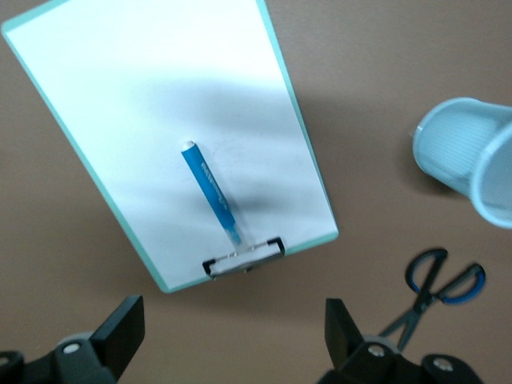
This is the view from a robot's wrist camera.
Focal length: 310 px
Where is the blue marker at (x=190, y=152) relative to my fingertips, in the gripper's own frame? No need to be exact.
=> left by 5 cm, up by 8 cm and forward by 15 cm
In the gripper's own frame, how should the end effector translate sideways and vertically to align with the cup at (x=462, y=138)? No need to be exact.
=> right by 17 cm and up by 9 cm
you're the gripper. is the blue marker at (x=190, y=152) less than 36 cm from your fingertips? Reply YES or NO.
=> YES
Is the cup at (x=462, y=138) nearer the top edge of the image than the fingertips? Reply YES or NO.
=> YES
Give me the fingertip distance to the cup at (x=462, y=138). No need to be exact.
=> 22 cm
